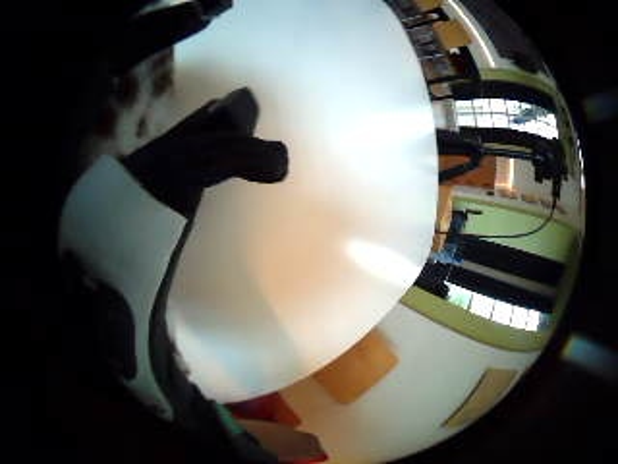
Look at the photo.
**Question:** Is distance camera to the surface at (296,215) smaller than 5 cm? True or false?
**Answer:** False

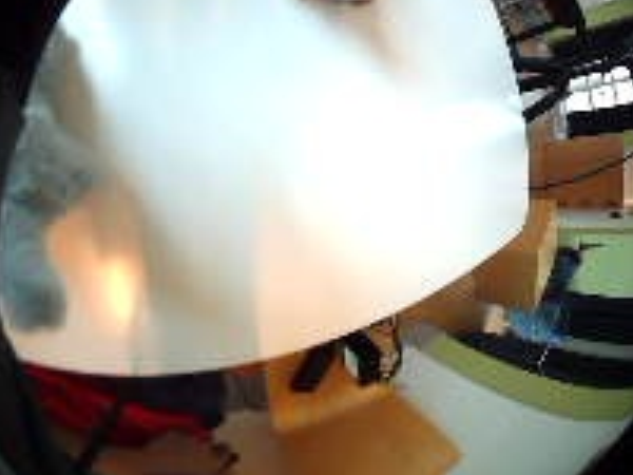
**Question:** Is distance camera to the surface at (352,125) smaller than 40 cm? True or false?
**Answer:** True

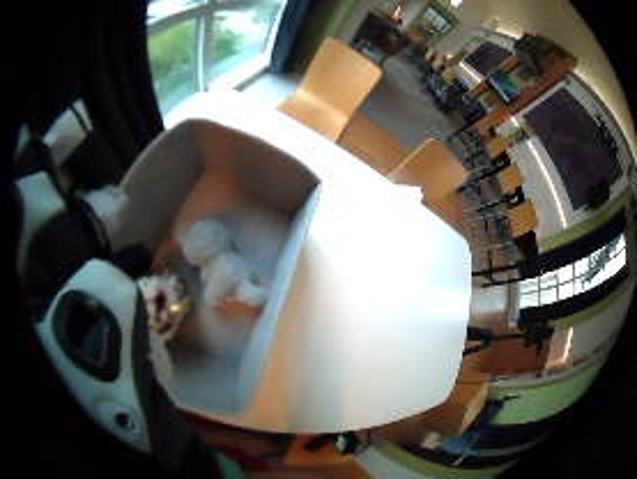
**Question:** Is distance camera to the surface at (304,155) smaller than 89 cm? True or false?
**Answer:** True

